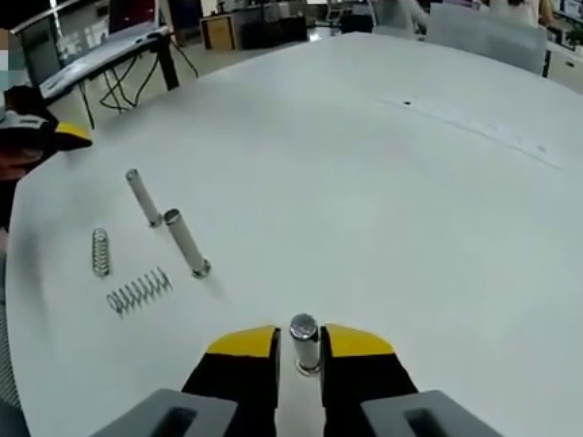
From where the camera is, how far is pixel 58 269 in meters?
0.218

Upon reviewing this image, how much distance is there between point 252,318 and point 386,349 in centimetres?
10.3

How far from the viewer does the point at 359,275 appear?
0.190 m

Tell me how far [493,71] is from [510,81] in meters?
0.086

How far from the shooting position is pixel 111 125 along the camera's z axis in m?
0.487

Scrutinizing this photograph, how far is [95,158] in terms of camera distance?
1.259ft

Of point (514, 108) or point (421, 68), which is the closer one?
point (514, 108)

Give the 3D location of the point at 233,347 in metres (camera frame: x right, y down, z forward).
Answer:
(-0.020, 0.045, 0.091)

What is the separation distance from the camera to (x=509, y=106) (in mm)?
375

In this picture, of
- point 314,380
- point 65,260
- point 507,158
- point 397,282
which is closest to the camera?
point 314,380

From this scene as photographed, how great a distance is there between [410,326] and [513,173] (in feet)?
0.738

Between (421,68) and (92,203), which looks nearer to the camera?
(92,203)

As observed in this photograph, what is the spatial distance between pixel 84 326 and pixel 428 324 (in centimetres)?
25.0

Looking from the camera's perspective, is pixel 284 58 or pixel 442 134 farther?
pixel 284 58

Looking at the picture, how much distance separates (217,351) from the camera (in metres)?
0.088

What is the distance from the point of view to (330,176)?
0.274 metres

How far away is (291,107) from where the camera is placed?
0.407m

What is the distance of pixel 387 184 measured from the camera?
256 millimetres

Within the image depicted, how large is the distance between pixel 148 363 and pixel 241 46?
17.092ft

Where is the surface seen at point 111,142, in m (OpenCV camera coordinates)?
(-0.314, -0.128, 0.417)

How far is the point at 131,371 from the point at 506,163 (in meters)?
0.405

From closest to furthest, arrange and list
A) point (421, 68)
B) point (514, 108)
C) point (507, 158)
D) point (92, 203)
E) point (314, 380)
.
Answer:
point (314, 380) → point (507, 158) → point (92, 203) → point (514, 108) → point (421, 68)

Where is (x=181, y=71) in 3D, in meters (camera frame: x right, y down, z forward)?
(-1.592, -2.115, 3.543)
